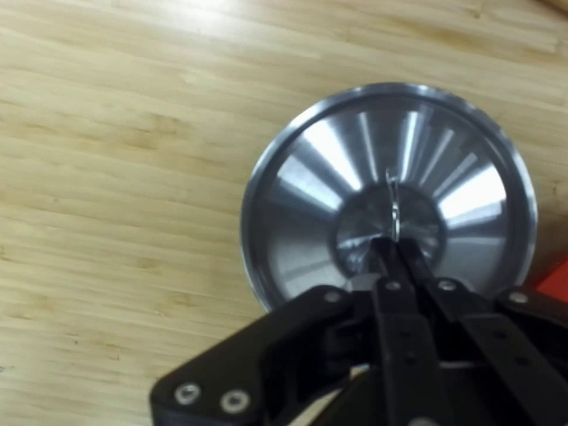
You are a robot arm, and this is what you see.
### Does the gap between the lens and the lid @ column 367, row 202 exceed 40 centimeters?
no

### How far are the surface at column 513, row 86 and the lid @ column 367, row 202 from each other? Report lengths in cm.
8.4 centimeters

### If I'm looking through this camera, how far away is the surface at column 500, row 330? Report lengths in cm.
9.5 centimeters

